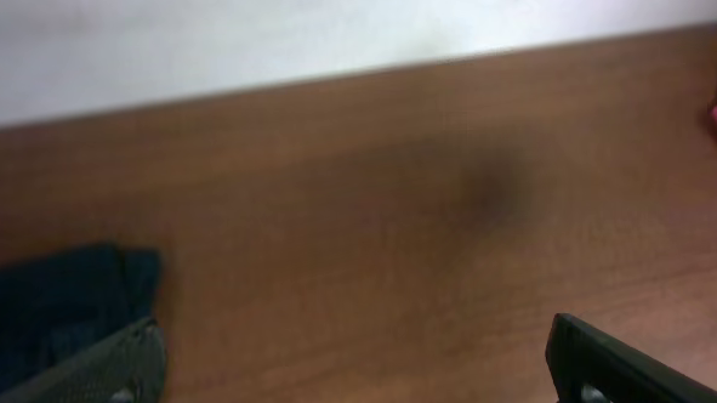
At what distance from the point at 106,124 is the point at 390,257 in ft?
1.362

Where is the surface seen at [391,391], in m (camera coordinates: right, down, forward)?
(0.030, 0.172, 0.358)

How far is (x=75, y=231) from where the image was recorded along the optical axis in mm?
433

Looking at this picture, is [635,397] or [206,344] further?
[206,344]

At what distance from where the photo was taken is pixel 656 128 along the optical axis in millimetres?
548

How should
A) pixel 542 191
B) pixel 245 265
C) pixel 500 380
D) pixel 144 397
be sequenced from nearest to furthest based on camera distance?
pixel 144 397, pixel 500 380, pixel 245 265, pixel 542 191

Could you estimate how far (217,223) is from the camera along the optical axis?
0.444 metres

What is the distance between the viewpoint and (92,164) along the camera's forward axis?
0.483 meters

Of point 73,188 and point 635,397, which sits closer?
point 635,397

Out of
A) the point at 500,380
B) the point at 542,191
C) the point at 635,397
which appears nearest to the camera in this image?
the point at 635,397

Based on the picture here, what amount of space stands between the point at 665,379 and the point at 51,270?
0.472m

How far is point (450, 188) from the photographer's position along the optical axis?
18.93 inches

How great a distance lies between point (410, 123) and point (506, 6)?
229 mm

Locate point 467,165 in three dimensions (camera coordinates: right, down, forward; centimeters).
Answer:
(13.9, -4.6, 50.1)

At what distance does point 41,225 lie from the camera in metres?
0.435

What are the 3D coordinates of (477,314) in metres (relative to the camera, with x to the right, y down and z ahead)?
(0.120, 0.115, 0.398)

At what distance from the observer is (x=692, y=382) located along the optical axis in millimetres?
63

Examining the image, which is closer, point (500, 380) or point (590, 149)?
point (500, 380)

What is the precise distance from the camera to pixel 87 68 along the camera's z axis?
0.486 meters

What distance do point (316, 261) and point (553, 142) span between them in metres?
0.356

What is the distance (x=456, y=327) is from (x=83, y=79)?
21.24 inches

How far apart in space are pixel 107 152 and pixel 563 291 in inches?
22.15

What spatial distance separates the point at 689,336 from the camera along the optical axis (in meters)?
0.393
